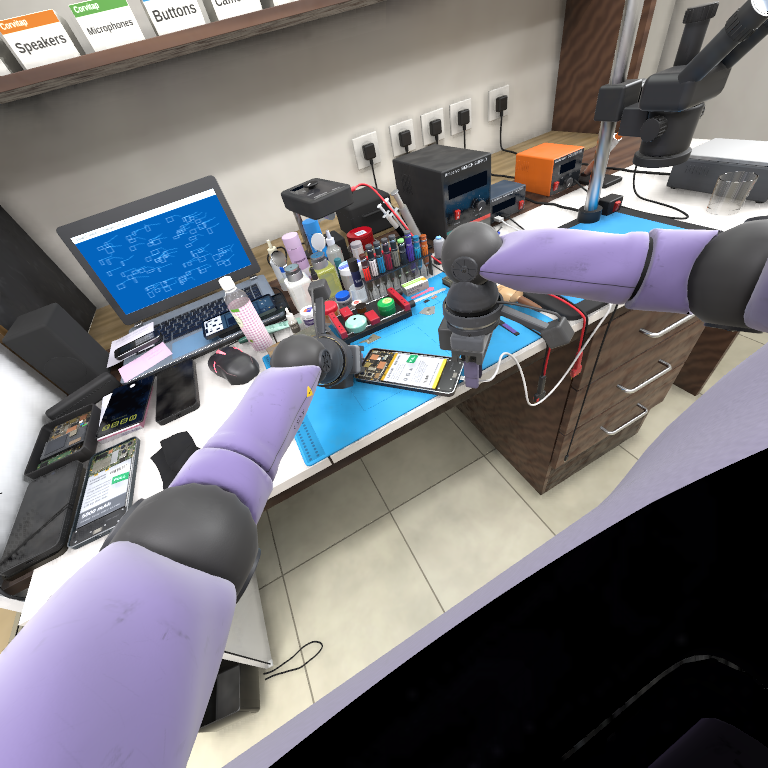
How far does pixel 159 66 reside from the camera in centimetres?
78.3

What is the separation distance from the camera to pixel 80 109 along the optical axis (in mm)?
767

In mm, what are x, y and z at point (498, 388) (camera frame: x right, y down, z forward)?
(356, 14, 1054)

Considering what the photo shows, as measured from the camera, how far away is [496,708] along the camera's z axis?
0.223 feet

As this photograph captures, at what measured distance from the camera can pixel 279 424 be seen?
295 millimetres

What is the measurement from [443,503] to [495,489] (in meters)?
0.186

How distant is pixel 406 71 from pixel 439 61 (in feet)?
0.378

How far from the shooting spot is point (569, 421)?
82.3 cm

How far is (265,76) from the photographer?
2.859ft

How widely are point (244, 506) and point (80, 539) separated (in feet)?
1.265

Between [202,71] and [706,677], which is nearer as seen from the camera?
[706,677]

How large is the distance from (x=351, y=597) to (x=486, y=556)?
43.1 cm

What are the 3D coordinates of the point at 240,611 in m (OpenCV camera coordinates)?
(-0.394, 0.625, 0.932)

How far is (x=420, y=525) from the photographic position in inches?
45.00

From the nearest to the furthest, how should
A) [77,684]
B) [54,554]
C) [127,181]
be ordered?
[77,684] → [54,554] → [127,181]

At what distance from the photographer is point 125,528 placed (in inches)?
7.26

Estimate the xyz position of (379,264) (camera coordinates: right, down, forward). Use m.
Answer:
(-0.009, -0.232, 0.660)

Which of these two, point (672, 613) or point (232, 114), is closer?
point (672, 613)

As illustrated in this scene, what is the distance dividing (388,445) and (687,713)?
1.200 metres

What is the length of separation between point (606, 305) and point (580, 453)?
26.20 inches

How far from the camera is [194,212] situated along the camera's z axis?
77.7 cm

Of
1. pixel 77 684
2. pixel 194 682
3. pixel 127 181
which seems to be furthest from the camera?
pixel 127 181

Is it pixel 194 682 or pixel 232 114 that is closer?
pixel 194 682
